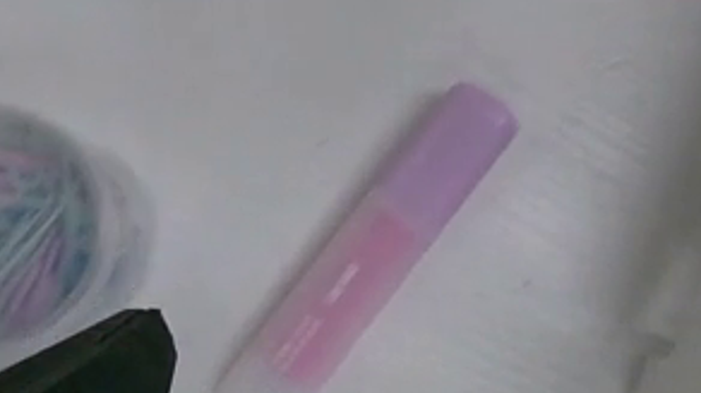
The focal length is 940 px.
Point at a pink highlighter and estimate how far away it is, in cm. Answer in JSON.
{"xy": [435, 171], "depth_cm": 26.9}
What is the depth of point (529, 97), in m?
0.29
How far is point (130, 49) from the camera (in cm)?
27.4
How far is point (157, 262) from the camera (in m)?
0.27
